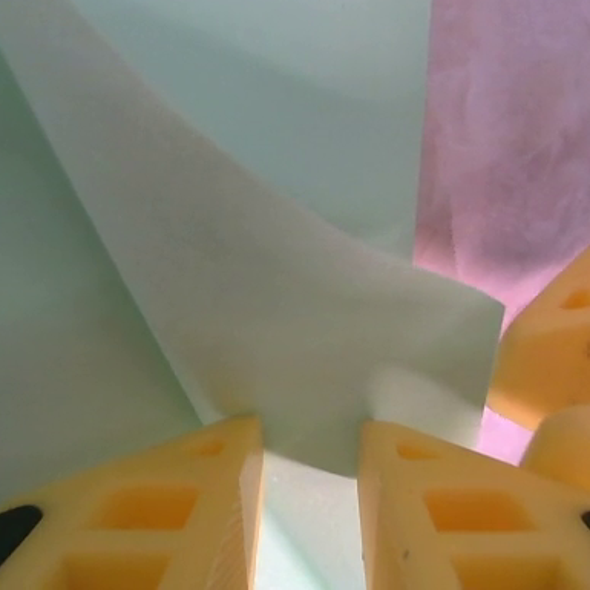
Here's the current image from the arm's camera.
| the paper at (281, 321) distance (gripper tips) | 2.0 cm |
